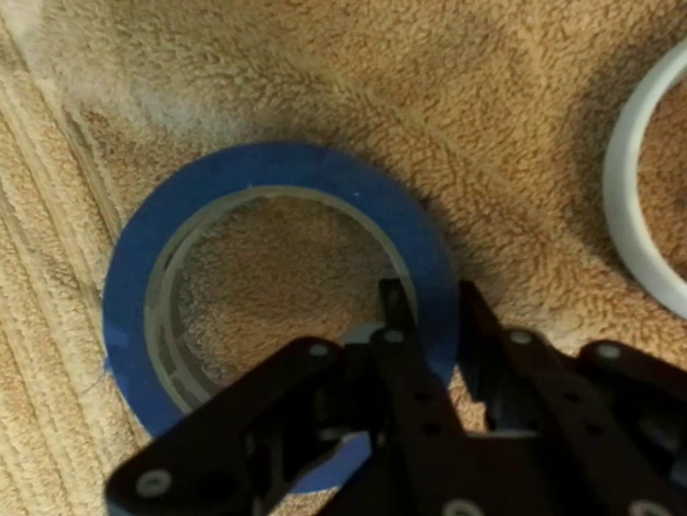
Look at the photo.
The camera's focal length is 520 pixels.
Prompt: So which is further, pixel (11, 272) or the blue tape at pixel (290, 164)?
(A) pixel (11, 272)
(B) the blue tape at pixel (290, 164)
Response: A

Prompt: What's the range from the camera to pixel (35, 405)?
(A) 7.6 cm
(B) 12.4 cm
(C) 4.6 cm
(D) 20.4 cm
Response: D

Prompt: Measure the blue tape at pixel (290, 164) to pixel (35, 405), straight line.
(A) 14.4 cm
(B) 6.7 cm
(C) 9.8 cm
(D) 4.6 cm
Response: A

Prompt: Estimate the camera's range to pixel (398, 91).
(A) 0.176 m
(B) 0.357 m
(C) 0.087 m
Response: A

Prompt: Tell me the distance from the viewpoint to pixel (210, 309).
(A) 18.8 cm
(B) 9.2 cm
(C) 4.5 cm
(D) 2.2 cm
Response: A

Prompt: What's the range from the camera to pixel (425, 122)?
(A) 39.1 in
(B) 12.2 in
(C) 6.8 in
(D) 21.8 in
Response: C

